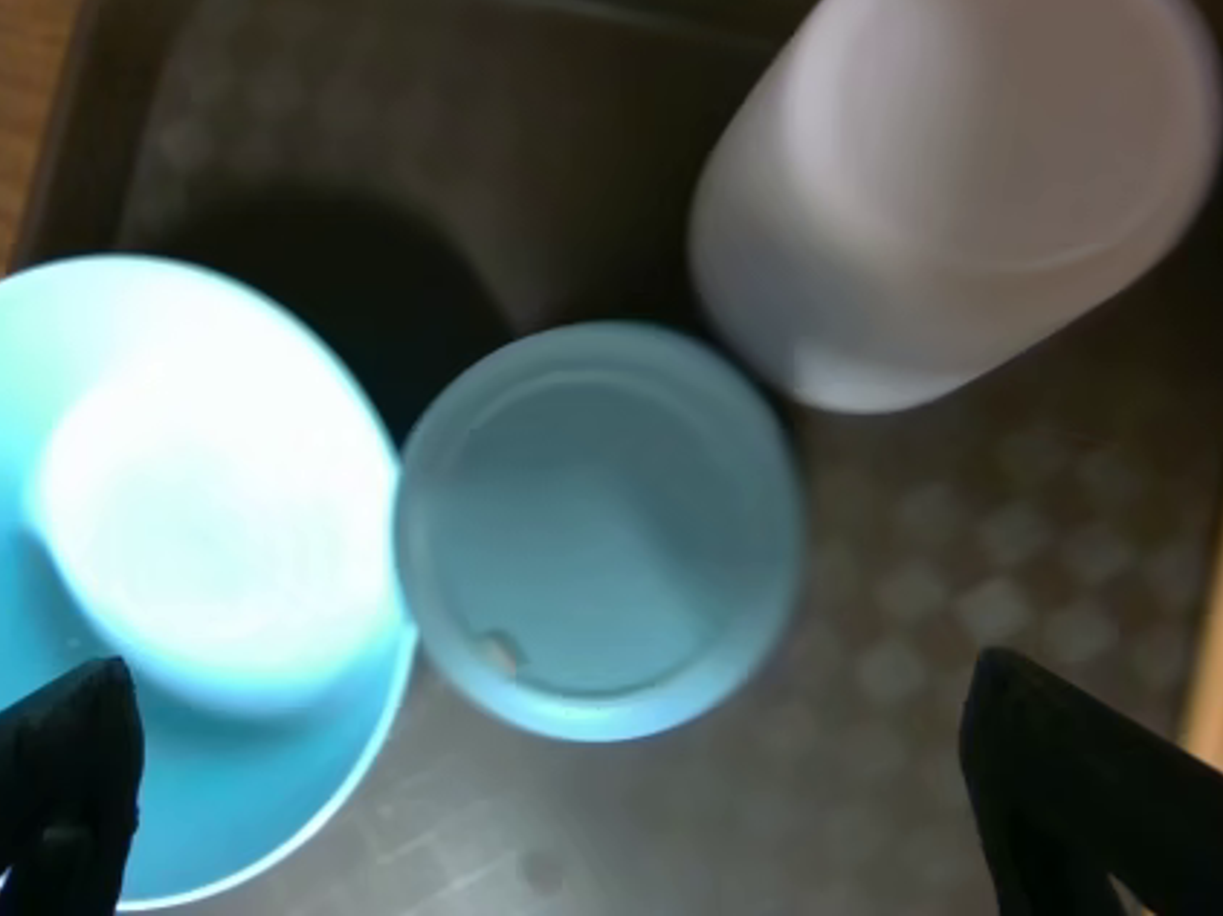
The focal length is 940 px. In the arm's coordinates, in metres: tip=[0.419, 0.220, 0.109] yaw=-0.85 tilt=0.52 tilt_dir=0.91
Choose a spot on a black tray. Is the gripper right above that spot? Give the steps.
Black tray: pixel (404, 88)
Going straight down, the gripper lands at: (577, 672)
Offset right in the image ~ -0.049 m
Offset up in the image ~ 0.115 m
Image right, in the arm's axes = (cos(yaw), sin(yaw)) = (cos(-0.85), sin(-0.85)) = (0.660, -0.751)
Image up, in the arm's axes = (-sin(yaw), cos(yaw)) = (0.751, 0.660)
Move = offset right * image right + offset up * image up = -0.049 * (0.660, -0.751) + 0.115 * (0.751, 0.660) = (0.054, 0.113) m
Goal = tip + move = (0.419, 0.220) + (0.054, 0.113) = (0.473, 0.333) m
Distance to move = sqrt(0.054**2 + 0.113**2) = 0.125 m
Lined up (within 0.02 m)? 0.125 >= 0.02, so no
